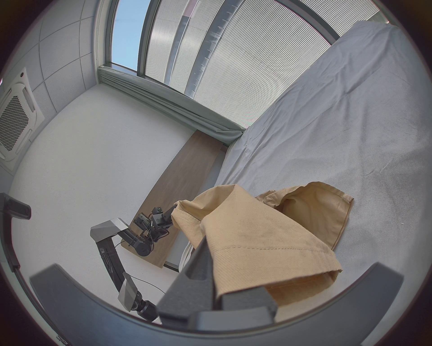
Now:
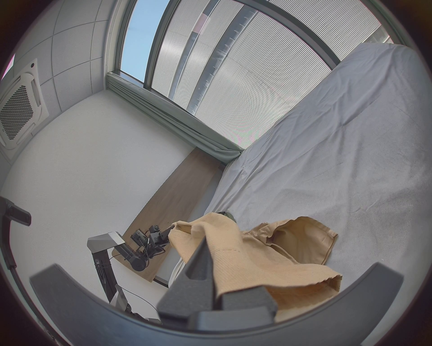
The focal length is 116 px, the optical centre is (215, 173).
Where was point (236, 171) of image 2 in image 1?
[239, 150]
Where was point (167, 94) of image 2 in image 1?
[162, 81]
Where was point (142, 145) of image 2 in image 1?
[142, 133]
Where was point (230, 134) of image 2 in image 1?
[231, 114]
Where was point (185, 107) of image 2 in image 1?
[182, 91]
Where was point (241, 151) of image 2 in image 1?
[243, 130]
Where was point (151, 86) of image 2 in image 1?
[145, 73]
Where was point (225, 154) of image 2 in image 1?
[227, 135]
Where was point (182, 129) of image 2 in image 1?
[181, 113]
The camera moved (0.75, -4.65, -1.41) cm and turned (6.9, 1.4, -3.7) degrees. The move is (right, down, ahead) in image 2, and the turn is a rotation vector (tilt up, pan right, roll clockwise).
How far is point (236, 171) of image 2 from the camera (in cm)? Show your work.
In image 1: (239, 150)
Lens distortion: small
Corrected for the turn = (239, 150) rotated by (-6.9, -1.4, 3.7) degrees = (237, 166)
Parallax in y = 166 - 171 = -5 px, too small to triangulate
Depth: about 105.4 cm
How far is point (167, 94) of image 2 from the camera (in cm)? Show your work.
In image 1: (162, 81)
Lens distortion: too large to triangulate
Depth: about 130.8 cm
